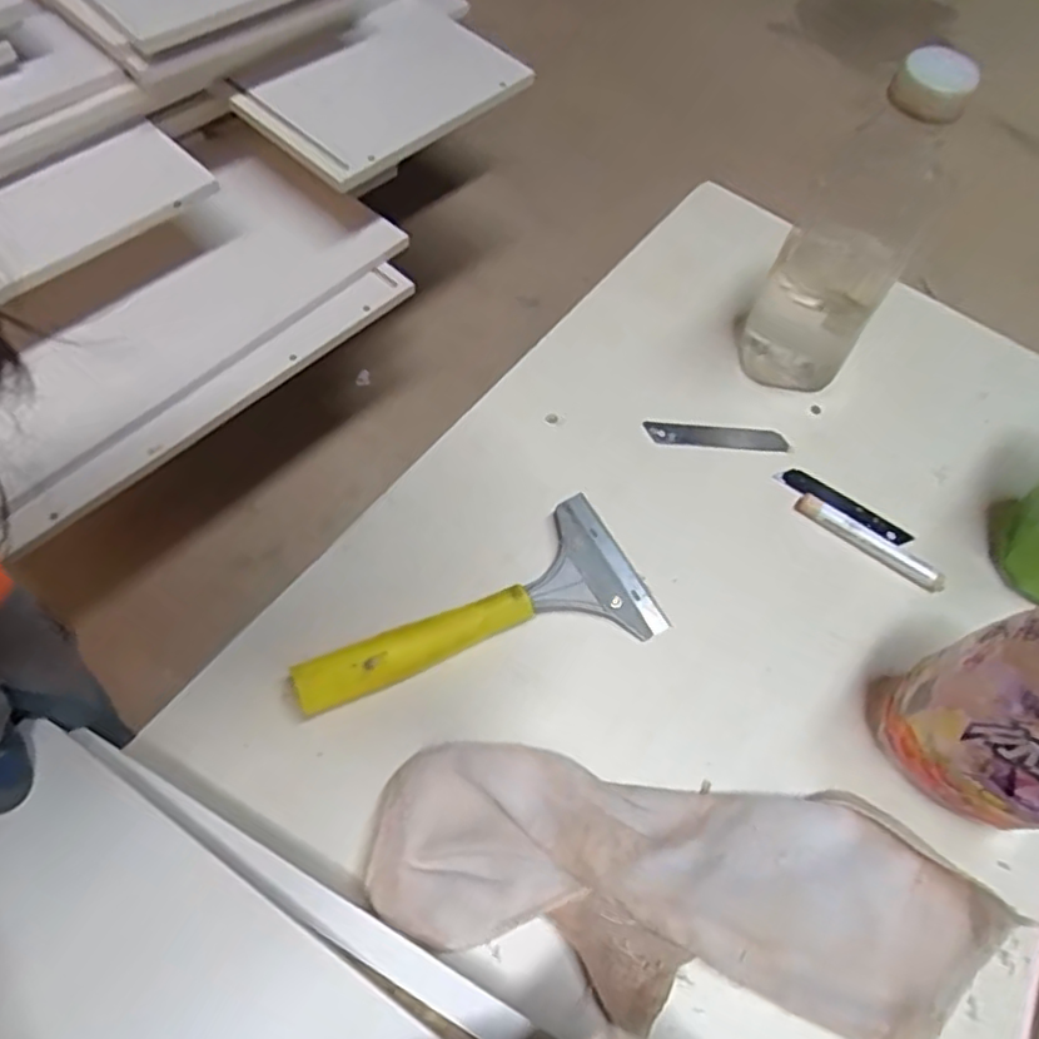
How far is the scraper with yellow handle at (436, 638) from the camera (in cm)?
44.9
